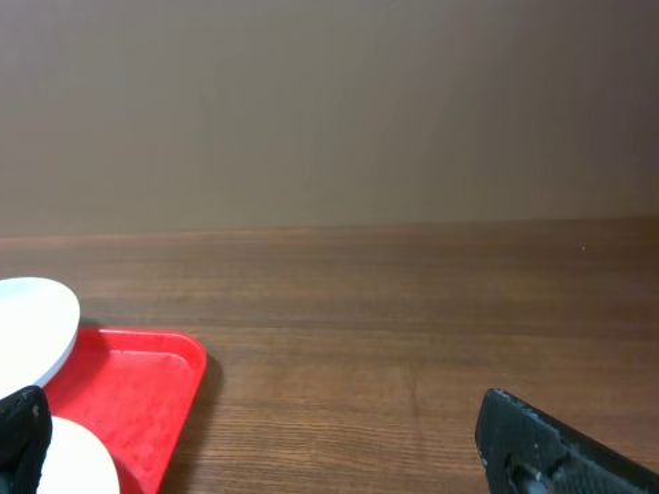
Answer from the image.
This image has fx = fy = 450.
[request] With respect to the gripper, is the red tray near x=122, y=389 located on the left or on the right? Tell me briefly.
[reply] With respect to the fingers, the red tray near x=122, y=389 is located on the left.
[request] How far away from the viewer does the red tray near x=122, y=389 sit? Use inches. Tell me briefly.
[reply] Along the camera's viewing axis, the red tray near x=122, y=389 is 14.1 inches out.
